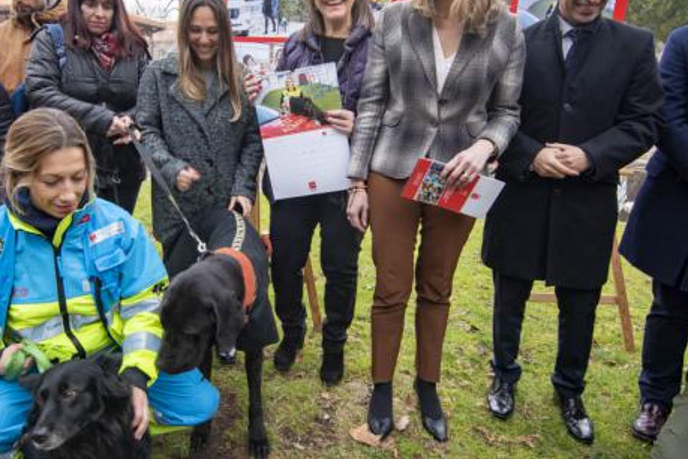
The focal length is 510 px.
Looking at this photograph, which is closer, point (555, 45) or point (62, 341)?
point (62, 341)

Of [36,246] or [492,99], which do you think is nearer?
[36,246]

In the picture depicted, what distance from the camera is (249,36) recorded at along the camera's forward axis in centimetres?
440

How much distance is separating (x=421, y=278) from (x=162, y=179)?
1589 millimetres

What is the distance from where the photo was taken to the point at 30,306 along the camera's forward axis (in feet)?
7.06

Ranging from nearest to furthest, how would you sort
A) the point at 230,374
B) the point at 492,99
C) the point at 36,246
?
the point at 36,246 < the point at 492,99 < the point at 230,374

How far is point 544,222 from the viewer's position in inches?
119

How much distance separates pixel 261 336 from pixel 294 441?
0.73 meters

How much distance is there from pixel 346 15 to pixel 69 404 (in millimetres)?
2583

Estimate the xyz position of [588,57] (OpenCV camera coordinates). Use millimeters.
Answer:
(1253, -902, 2773)

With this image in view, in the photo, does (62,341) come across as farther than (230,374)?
No

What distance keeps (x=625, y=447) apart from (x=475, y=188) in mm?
1889

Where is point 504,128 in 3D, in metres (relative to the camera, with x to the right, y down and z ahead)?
(0.81, -0.53, 2.72)

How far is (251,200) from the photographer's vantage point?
10.5 ft

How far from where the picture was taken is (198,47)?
2926 millimetres

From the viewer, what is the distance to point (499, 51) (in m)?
2.63

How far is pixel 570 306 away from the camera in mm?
3148

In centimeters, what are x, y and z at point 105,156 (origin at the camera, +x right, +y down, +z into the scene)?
(-162, -49, 327)

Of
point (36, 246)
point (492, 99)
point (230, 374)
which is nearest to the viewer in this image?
point (36, 246)

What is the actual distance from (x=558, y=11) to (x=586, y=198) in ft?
3.34

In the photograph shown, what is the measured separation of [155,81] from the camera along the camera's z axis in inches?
116

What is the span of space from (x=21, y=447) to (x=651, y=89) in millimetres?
3428

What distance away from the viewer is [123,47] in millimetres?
3231
